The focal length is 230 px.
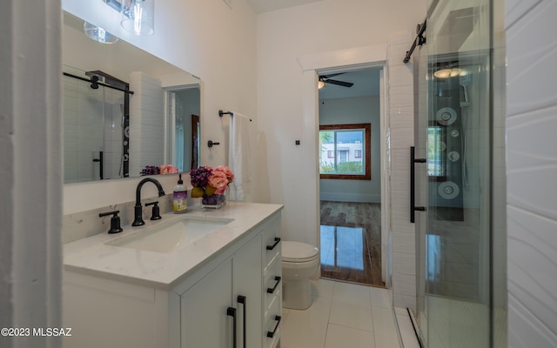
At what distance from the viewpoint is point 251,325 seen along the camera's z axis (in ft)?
3.29

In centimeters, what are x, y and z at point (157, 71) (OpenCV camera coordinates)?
(-67, -56, 126)

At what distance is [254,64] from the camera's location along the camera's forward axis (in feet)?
7.88

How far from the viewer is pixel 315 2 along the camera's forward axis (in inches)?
88.4

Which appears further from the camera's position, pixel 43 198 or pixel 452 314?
pixel 452 314

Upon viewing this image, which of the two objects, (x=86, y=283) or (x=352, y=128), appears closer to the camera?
(x=86, y=283)

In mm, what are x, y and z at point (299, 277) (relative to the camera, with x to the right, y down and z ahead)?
(164, 798, 1771)

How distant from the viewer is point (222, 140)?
1.87 m

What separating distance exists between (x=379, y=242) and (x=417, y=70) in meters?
2.31

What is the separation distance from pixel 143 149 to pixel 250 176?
0.96 metres

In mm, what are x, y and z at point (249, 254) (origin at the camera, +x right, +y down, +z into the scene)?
(-127, 351, 1005)

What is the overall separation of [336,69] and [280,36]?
0.71m

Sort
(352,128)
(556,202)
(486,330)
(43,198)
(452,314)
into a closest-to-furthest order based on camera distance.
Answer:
1. (43,198)
2. (556,202)
3. (486,330)
4. (452,314)
5. (352,128)

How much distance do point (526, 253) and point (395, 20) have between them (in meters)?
2.32

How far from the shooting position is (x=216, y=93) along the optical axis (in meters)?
1.77

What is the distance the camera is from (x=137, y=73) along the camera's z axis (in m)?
1.15

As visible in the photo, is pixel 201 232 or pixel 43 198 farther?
pixel 201 232

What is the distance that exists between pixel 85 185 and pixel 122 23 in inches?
29.8

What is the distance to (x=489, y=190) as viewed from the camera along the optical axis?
856mm

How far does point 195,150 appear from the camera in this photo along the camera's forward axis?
5.08ft

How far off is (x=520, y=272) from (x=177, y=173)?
1.46m

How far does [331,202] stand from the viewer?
604 cm

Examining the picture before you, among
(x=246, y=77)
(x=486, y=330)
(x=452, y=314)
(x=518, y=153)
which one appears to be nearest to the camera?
(x=518, y=153)
